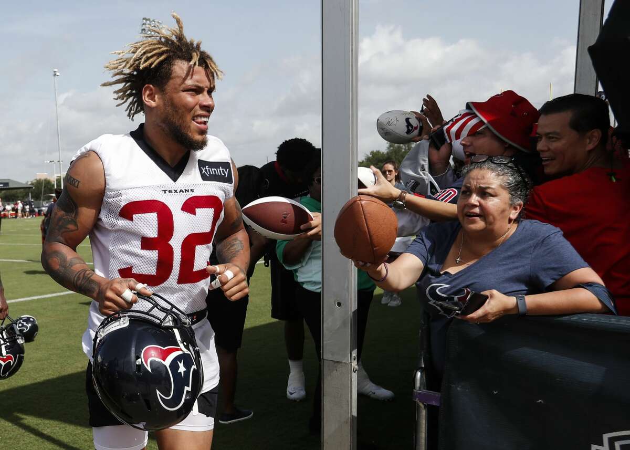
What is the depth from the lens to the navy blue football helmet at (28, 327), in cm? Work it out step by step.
Edge pixels: (27, 314), (27, 342)
Real size across the view ≈ 23.8 cm
Size in the image = 342 − 314 = 28 px
Focal length ≈ 580 px
Distance = focal length × real size ÷ size in the image = 580 × 23.8 ÷ 28 = 493.0 cm
